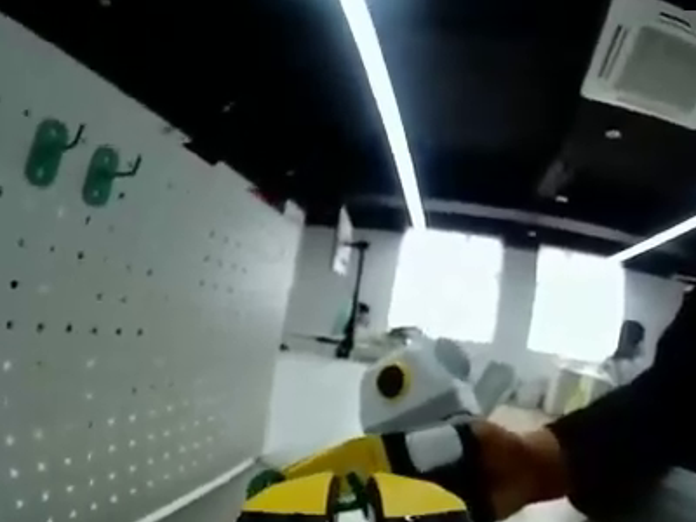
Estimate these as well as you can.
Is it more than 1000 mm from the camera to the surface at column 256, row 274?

No

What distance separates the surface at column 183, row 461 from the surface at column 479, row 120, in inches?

133.6 in

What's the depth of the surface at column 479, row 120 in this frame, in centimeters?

304.9 cm

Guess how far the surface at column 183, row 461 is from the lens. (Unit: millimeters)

329 mm

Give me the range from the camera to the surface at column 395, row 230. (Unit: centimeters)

558.6 cm

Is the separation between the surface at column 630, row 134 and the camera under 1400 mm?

No

